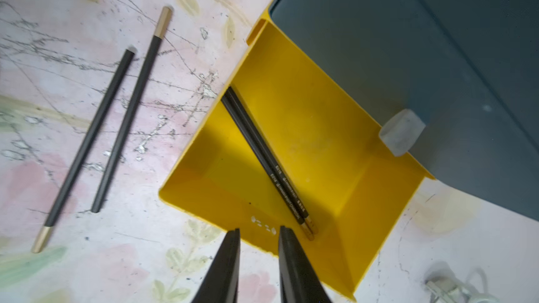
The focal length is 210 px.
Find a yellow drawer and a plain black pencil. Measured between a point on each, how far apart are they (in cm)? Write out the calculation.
Yellow drawer: pixel (357, 186), depth ~ 23.8 cm
Plain black pencil: pixel (300, 222), depth ~ 22.6 cm
Difference across the image ~ 7.4 cm
Depth difference = 23.8 - 22.6 = 1.2 cm
Straight-line distance = sqrt(difference across the image**2 + depth difference**2) = sqrt(7.4**2 + 1.2**2) = 7.5 cm
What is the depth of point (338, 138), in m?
0.229
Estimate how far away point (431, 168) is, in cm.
15.7
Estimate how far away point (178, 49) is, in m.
0.190
